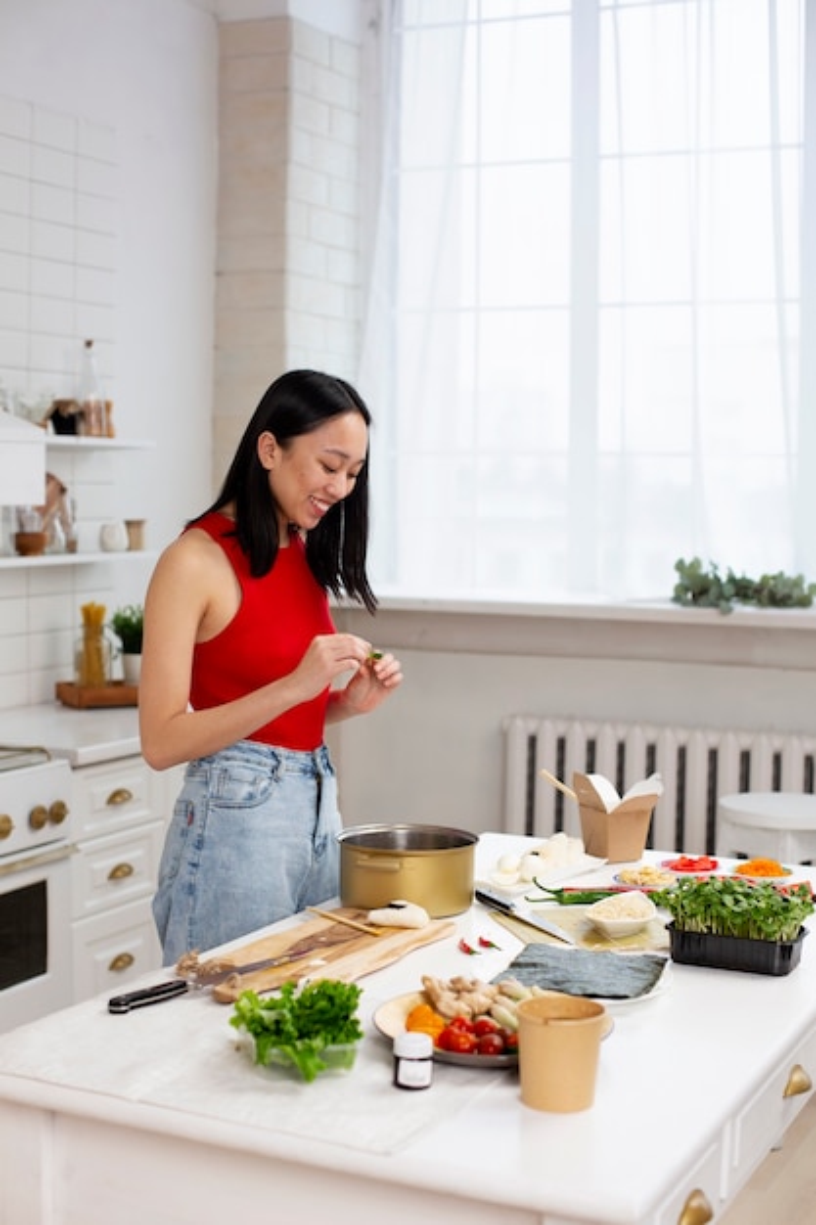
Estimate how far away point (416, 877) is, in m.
2.559
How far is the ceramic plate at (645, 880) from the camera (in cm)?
280.6
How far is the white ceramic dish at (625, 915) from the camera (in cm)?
246.3
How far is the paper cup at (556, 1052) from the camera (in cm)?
179.2
